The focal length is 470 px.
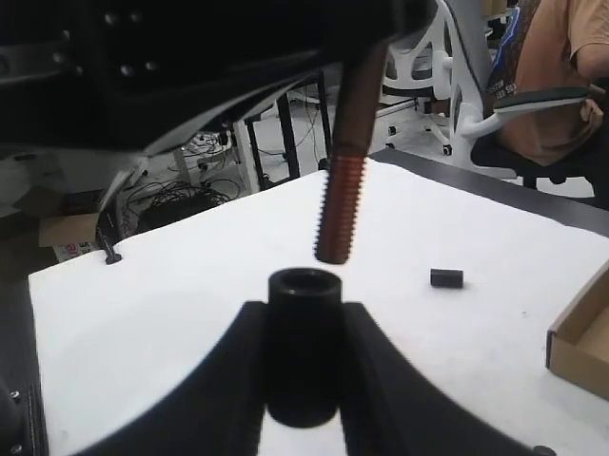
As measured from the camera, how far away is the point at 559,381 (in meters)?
0.380

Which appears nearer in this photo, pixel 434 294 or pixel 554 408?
pixel 554 408

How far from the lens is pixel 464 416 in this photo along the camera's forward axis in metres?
0.071

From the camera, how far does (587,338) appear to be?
0.414 meters

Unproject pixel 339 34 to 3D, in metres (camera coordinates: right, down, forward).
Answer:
(0.008, -0.038, 0.102)

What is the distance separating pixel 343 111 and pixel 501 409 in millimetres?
342

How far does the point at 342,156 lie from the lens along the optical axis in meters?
0.111

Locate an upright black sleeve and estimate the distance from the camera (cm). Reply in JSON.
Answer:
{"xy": [302, 365], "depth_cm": 10.3}

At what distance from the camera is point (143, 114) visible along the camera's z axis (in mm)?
115

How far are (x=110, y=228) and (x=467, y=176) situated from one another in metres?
1.850

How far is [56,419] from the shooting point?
418 millimetres

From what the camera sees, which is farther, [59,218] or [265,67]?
[59,218]

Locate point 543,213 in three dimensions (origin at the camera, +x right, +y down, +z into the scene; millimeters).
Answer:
(319, 8, 628)

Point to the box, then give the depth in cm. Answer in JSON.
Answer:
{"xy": [579, 333], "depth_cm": 41.1}

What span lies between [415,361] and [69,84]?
38.3cm

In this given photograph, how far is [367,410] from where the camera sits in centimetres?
8.0

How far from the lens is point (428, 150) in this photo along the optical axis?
2933 mm

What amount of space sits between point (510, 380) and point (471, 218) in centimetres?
29.0

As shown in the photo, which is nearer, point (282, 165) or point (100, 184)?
point (100, 184)
